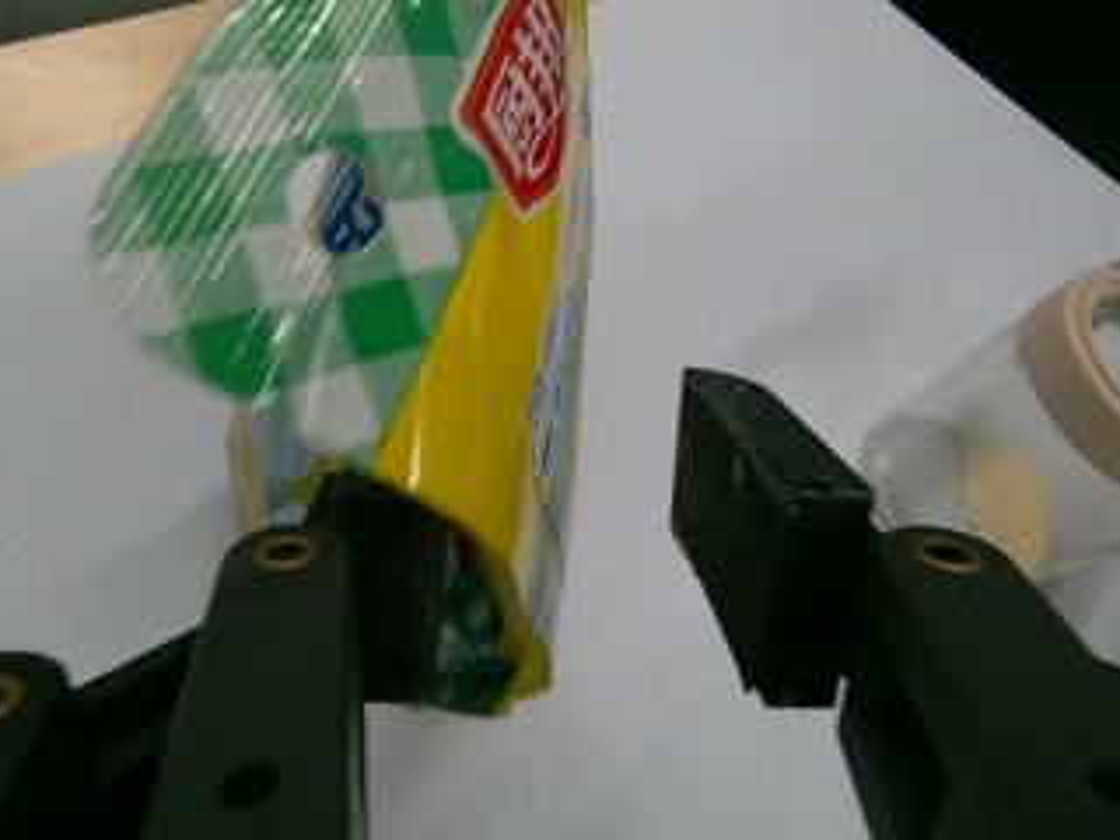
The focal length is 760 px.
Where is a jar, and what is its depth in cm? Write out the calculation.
Pixel: (1055, 453)
Endpoints: (1022, 316), (1103, 555)
Size in pixels = √((1103 - 1022)² + (555 - 316)²) = 252 px
Real size ≈ 7.8 cm
Depth = focal length · real size / size in pixels = 760 · 7.8 / 252 = 23.5 cm
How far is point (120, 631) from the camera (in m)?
0.200
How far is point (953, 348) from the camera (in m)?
0.341
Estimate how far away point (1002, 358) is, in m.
0.239
